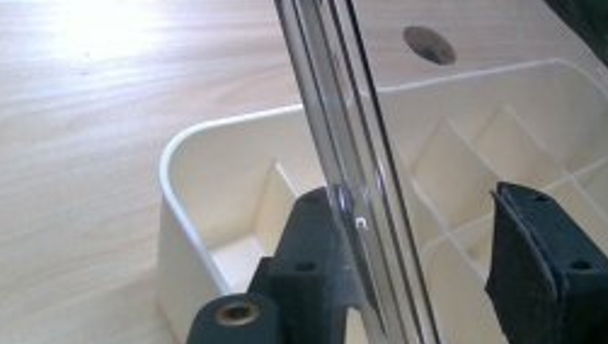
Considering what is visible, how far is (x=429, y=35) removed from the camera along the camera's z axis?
140mm

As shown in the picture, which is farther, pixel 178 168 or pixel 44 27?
pixel 44 27

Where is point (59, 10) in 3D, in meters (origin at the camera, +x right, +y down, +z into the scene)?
(-0.137, -0.091, 0.321)

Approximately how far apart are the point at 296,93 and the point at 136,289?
0.165 metres

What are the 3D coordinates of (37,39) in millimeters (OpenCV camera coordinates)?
(-140, -70, 301)

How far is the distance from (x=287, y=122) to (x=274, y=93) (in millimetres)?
124

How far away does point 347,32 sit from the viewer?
0.089 metres

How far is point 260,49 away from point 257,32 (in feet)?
0.060

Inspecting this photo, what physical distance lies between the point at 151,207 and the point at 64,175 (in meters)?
0.040

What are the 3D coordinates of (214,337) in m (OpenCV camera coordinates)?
(-0.011, 0.020, 0.065)

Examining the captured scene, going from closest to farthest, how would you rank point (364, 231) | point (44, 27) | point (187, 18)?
point (364, 231), point (44, 27), point (187, 18)

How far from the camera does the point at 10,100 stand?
271 millimetres

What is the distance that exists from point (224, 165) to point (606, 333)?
16.5 cm

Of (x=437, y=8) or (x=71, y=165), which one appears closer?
(x=437, y=8)

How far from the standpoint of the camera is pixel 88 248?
0.234 m

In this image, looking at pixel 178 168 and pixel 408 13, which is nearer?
pixel 408 13

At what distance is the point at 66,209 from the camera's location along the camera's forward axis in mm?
242

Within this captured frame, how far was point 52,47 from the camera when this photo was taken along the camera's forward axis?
0.301 m

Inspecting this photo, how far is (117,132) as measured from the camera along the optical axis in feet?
0.910

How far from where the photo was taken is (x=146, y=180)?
0.868 ft

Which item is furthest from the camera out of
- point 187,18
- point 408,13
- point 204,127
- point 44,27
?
point 187,18

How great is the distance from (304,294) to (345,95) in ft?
0.113

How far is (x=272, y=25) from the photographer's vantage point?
1.248ft
